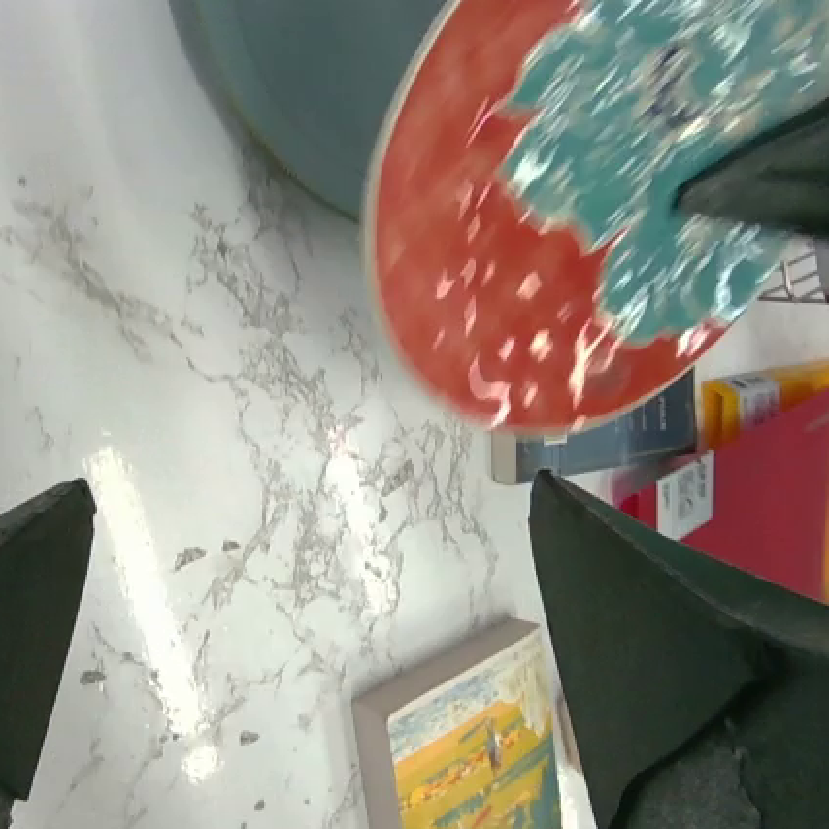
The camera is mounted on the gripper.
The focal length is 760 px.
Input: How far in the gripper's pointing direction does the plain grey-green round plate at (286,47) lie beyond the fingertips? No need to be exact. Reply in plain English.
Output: Measured along the approach axis, the fingertips are short of the plain grey-green round plate at (286,47) by 29 centimeters.
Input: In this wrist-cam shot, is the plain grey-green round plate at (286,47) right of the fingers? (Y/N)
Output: N
